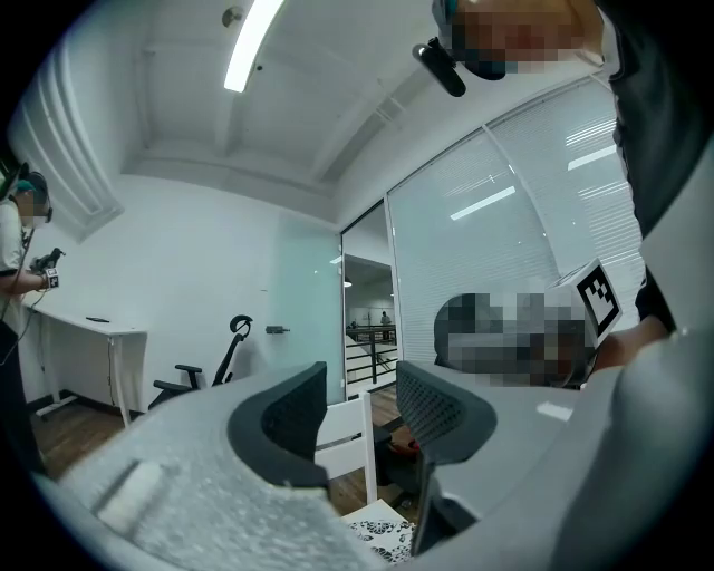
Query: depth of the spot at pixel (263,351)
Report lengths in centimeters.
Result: 147.4 cm
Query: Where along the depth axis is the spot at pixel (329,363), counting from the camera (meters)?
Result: 1.836 m
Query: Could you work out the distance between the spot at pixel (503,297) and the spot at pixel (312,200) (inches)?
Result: 98.2 in
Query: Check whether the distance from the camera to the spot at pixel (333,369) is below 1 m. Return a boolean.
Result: False
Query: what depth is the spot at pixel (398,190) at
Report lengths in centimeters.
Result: 156.9 cm
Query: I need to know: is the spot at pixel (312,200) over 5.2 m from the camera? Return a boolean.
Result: False
